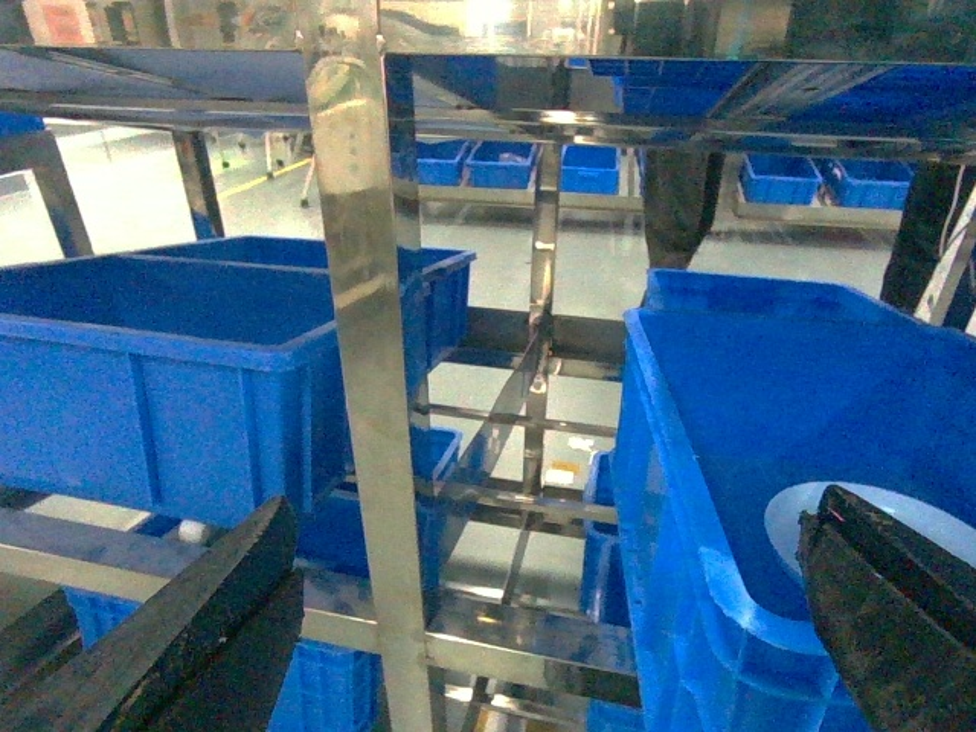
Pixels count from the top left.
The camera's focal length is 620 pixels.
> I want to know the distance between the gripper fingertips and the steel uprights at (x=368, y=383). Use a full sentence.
From the end effector fingertips to the steel uprights at (x=368, y=383) it is 25.8 centimeters.
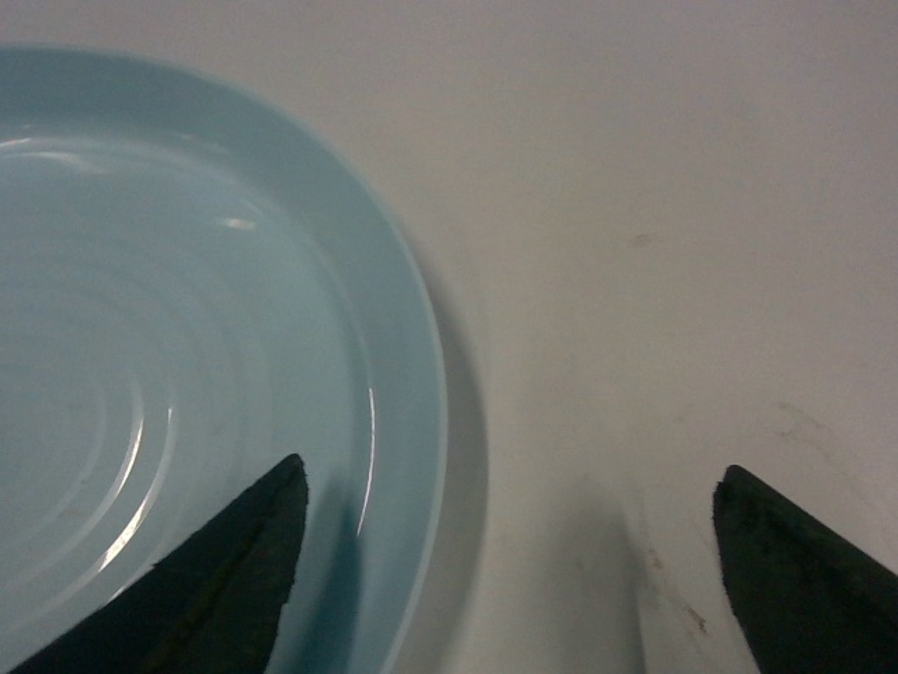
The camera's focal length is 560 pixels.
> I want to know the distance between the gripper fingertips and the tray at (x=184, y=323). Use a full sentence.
From the end effector fingertips to the tray at (x=184, y=323) it is 8.2 centimeters.
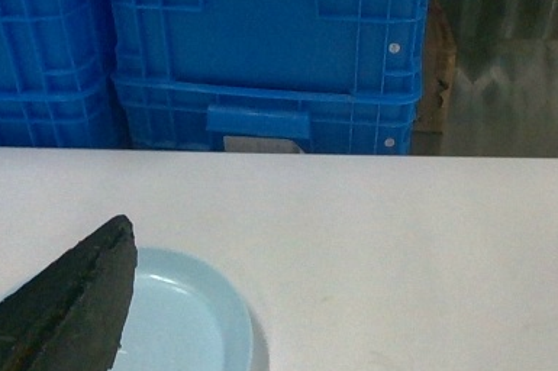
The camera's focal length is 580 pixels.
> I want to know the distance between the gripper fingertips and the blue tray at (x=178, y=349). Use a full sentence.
From the end effector fingertips to the blue tray at (x=178, y=349) it is 32.1 centimeters.
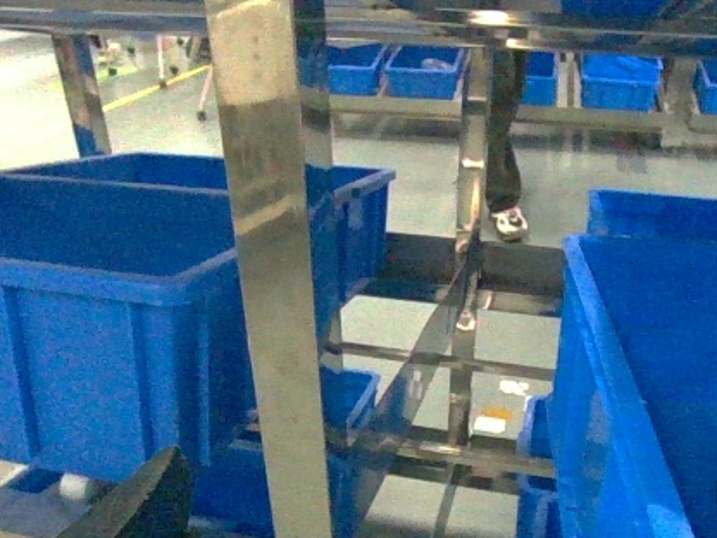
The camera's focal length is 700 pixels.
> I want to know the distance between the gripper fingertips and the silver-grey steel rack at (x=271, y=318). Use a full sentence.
From the end effector fingertips to the silver-grey steel rack at (x=271, y=318) it is 25.7 centimeters.
